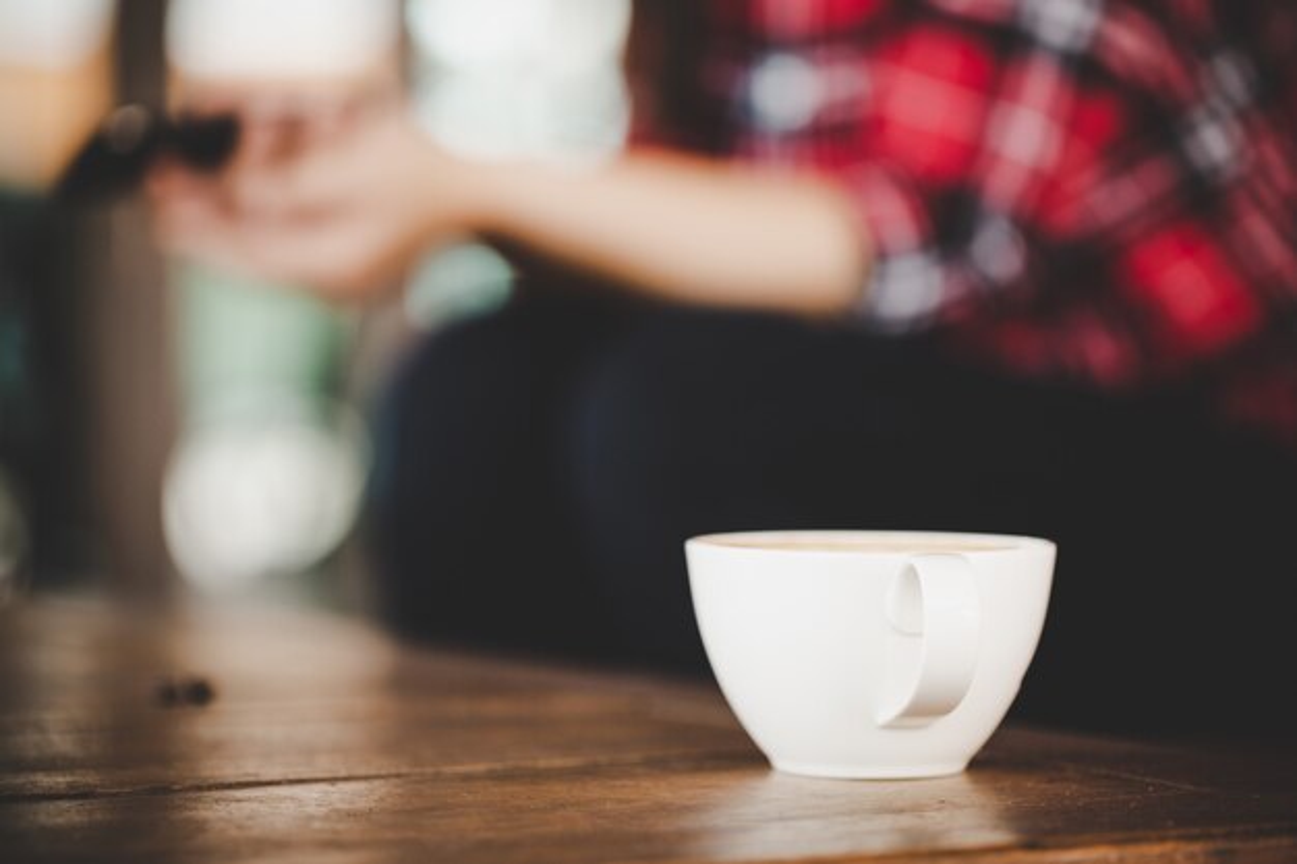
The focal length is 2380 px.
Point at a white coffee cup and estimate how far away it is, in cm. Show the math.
Location: (869, 643)
Edges: (703, 639), (1034, 643)
Span in the image = √((1034 − 703)² + (643 − 639)²) = 331 px
True span ≈ 9.7 cm
Depth = focal length × true span / span in the image = 2380 × 9.7 / 331 = 69.7 cm
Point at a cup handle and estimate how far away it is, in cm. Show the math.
Location: (929, 641)
Edges: (912, 726), (945, 556)
Span in the image = √((945 − 912)² + (726 − 556)²) = 173 px
True span ≈ 4.9 cm
Depth = focal length × true span / span in the image = 2380 × 4.9 / 173 = 67.4 cm
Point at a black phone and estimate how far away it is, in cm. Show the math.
Location: (141, 150)
Edges: (54, 185), (237, 121)
Span in the image = √((237 − 54)² + (185 − 121)²) = 194 px
True span ≈ 9.0 cm
Depth = focal length × true span / span in the image = 2380 × 9.0 / 194 = 110.4 cm
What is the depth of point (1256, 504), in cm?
95.6
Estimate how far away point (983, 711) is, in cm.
70.6
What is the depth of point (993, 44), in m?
1.261
